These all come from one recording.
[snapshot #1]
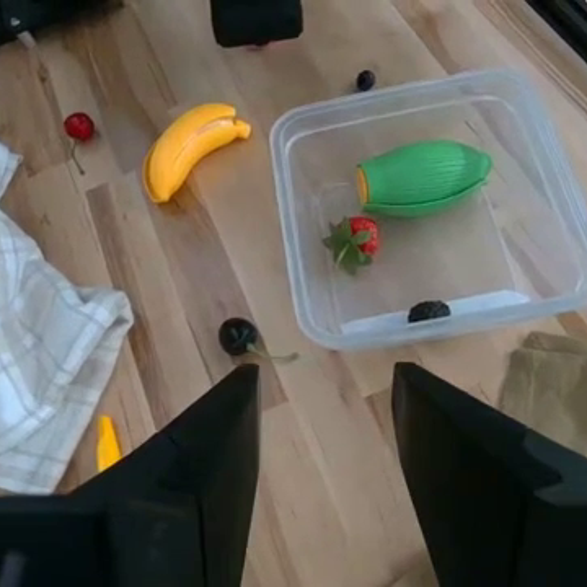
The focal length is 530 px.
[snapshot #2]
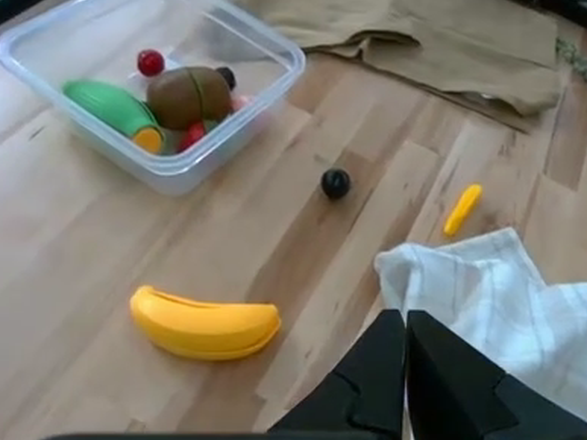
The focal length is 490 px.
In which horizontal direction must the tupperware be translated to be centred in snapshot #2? right
